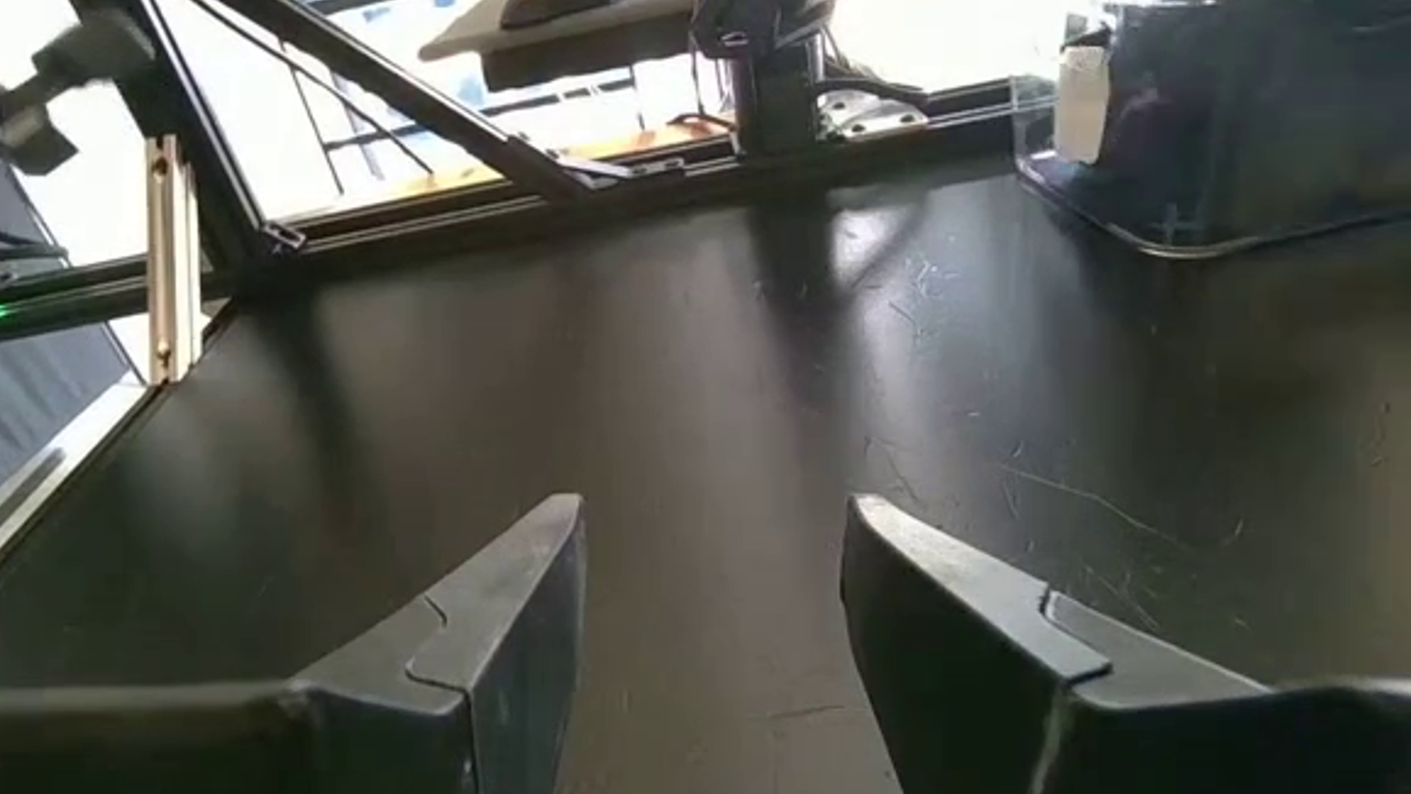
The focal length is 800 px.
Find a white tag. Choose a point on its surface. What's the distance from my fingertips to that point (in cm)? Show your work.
Where the fingertips would meet: at (719, 523), depth ≈ 10.9 cm
White tag: at (1082, 62), depth ≈ 34.5 cm
Forward = object depth − fingertip depth = 34.5 − 10.9 = 23.6 cm
Right of the fingertips ≈ 18.3 cm
Down from the fingertips ≈ -16.2 cm
Straight-line distance = √(forward² + right² + down²) = √(23.6² + 18.3² + (-16.2)²) = 34.0 cm
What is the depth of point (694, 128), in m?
0.549
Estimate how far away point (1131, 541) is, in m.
0.224
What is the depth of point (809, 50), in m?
0.458
